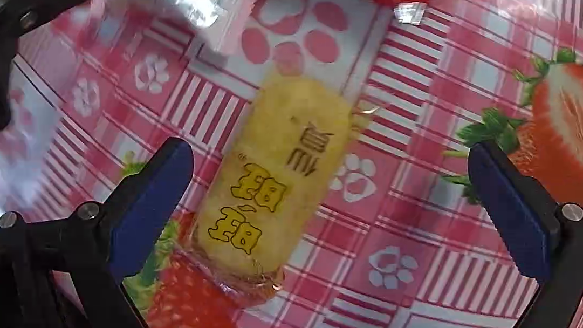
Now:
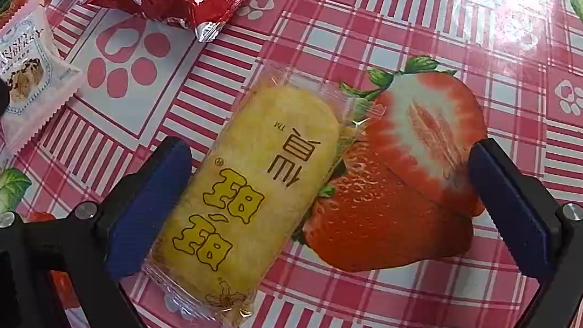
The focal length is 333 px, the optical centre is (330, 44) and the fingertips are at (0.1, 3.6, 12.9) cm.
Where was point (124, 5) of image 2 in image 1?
out of view
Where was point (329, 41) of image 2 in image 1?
[502, 28]
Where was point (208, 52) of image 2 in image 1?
[395, 29]
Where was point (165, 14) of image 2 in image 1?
out of view
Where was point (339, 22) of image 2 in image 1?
[508, 9]
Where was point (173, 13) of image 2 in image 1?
out of view
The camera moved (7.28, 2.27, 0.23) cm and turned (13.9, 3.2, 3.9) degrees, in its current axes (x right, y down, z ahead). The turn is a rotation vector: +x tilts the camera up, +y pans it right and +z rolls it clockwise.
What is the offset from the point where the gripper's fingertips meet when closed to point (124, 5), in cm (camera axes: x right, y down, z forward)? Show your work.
In image 1: out of view, so can't triangulate
Depth by eye: about 13.9 cm
Right of the camera: about -10.0 cm
Down from the camera: about -1.9 cm
Offset = (right, down, depth) - fingertips = (-10.0, -1.9, 13.9) - (0.1, 3.6, 12.9) = (-10.1, -5.5, 1.0) cm
Between the fingers? no
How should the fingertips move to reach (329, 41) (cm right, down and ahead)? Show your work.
In image 1: (502, 28)
Lens distortion: too large to triangulate
Depth by eye: about 14.0 cm
Right of the camera = (x - centre x) * depth / focal length = (329 - 330) * 14.0 / 333 = 0.0 cm
Down from the camera = (y - centre y) * depth / focal length = (41 - 44) * 14.0 / 333 = -0.1 cm
Offset = (right, down, depth) - fingertips = (0.0, -0.1, 14.0) - (0.1, 3.6, 12.9) = (-0.1, -3.7, 1.1) cm
Between the fingers? no
